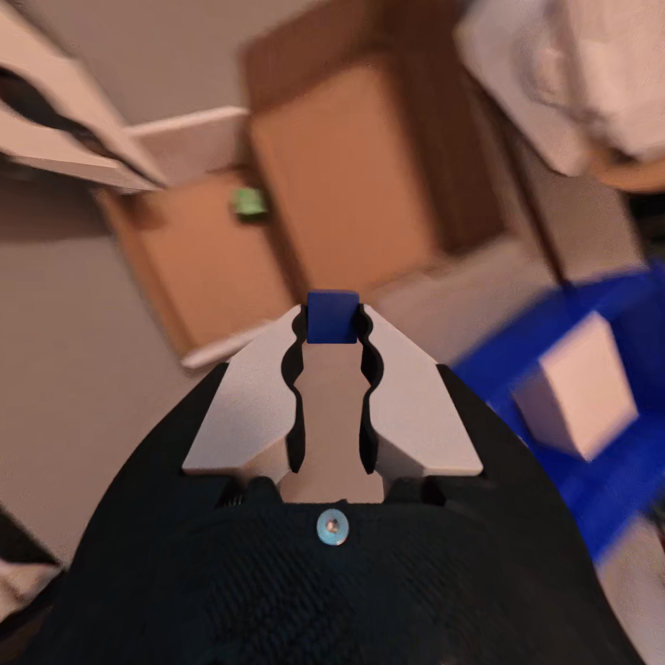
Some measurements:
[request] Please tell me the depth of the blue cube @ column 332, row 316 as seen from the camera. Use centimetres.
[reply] 13.3 centimetres
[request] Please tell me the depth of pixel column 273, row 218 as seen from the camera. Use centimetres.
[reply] 24.1 centimetres
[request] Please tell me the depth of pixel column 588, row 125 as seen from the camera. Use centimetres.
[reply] 24.3 centimetres
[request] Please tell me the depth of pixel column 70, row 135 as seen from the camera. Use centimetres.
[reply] 15.4 centimetres
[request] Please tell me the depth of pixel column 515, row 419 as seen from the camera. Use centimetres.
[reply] 35.8 centimetres
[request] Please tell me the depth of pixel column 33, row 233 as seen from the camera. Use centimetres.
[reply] 20.6 centimetres
